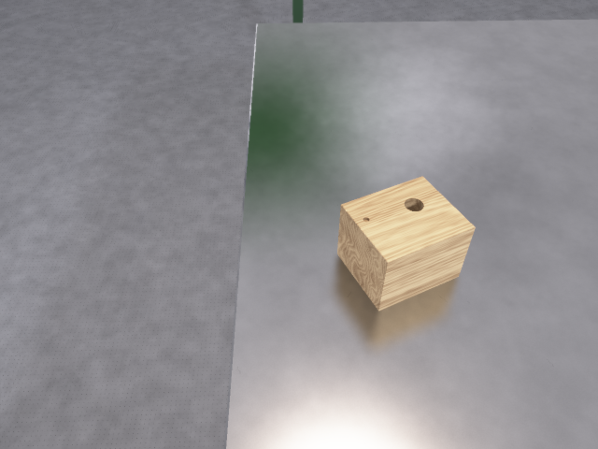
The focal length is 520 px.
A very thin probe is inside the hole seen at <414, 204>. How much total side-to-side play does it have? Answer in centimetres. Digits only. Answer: 1.8
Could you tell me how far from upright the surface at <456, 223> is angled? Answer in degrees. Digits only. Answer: 90
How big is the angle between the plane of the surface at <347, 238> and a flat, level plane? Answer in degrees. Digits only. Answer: 90
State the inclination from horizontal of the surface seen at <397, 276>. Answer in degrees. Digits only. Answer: 90
